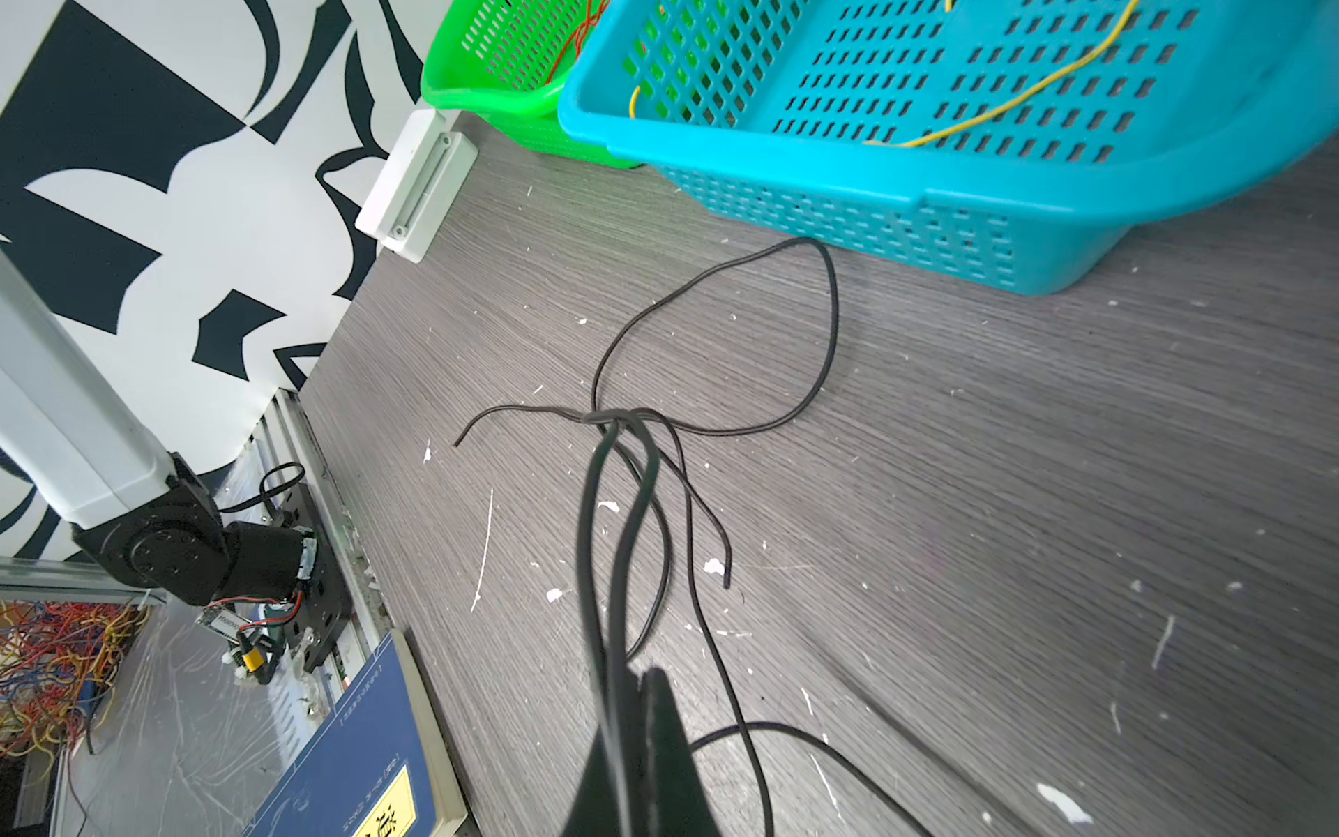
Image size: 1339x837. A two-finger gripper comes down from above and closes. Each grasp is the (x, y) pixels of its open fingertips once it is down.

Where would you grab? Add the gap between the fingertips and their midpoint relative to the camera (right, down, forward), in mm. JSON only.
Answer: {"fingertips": [[603, 536], [633, 401]], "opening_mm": 75, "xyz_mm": [-16, 24, 274]}

